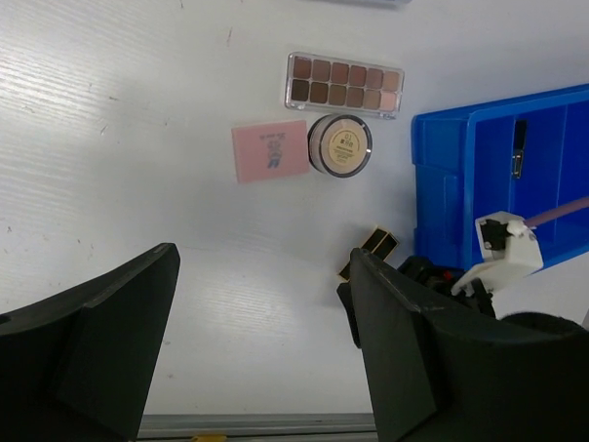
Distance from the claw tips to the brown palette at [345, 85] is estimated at 0.284 meters.
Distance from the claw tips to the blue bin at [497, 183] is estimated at 0.397 meters.
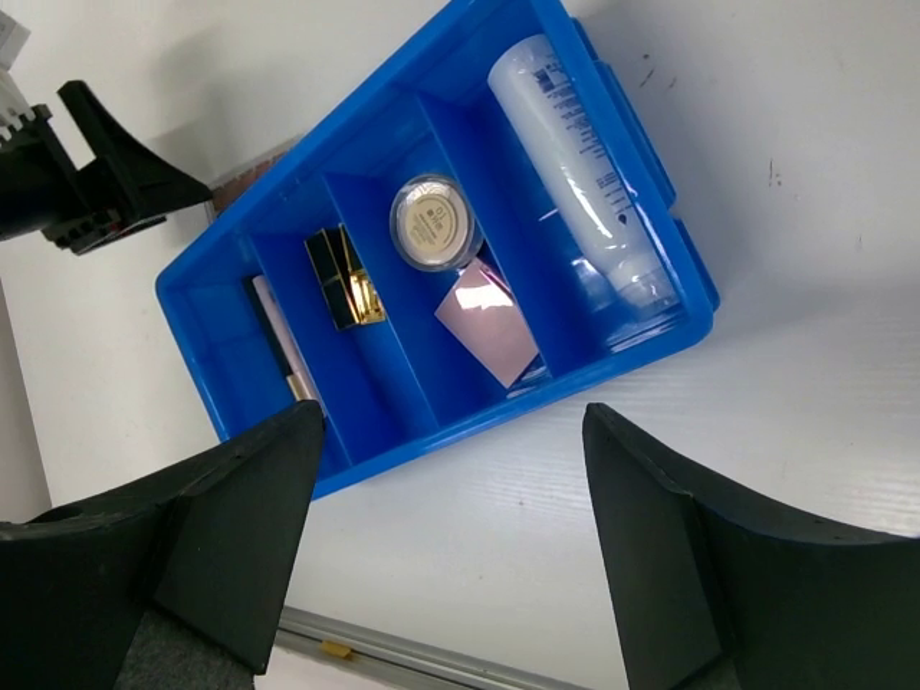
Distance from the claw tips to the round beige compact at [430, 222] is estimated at 0.228 meters.
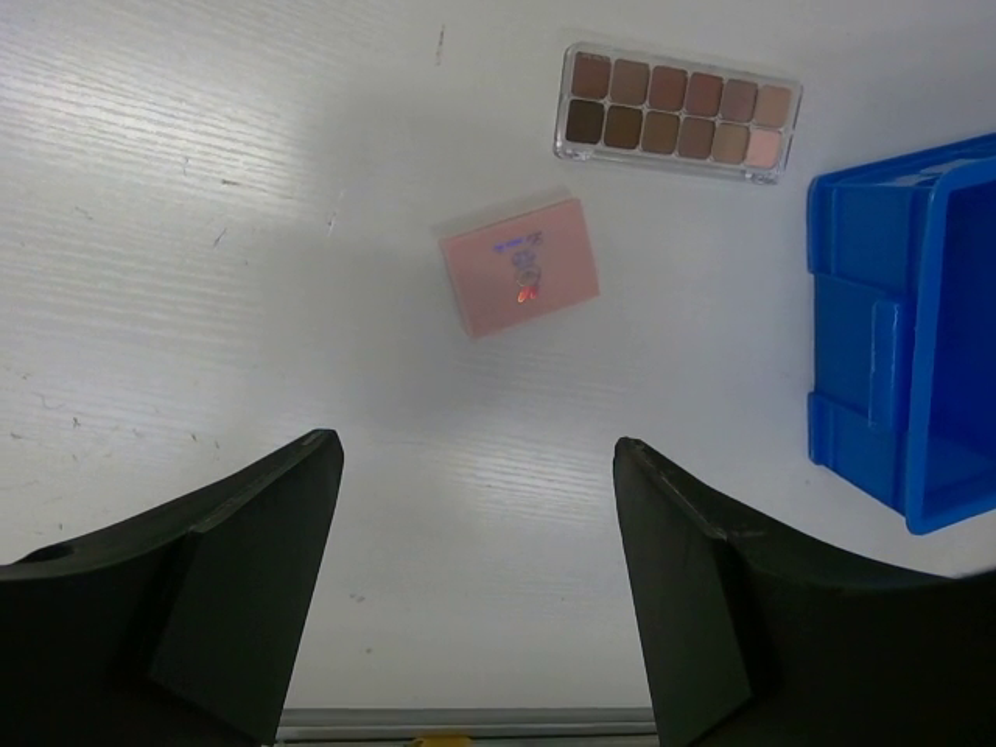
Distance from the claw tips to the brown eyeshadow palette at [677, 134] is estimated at 0.236 meters.
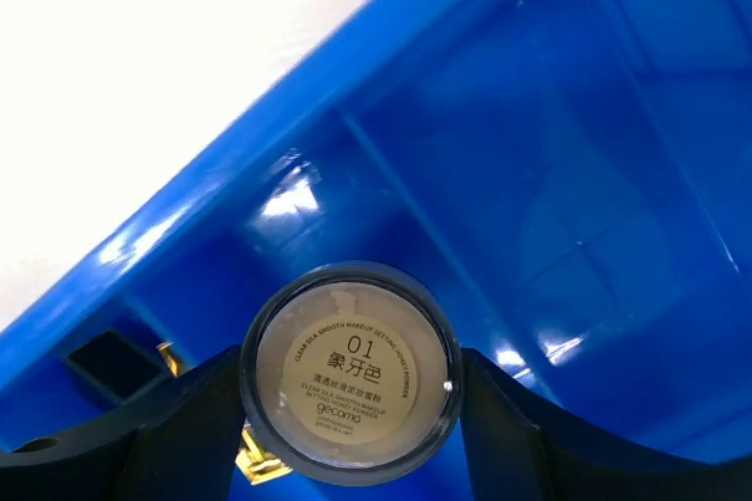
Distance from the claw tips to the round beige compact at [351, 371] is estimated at 0.028 meters.
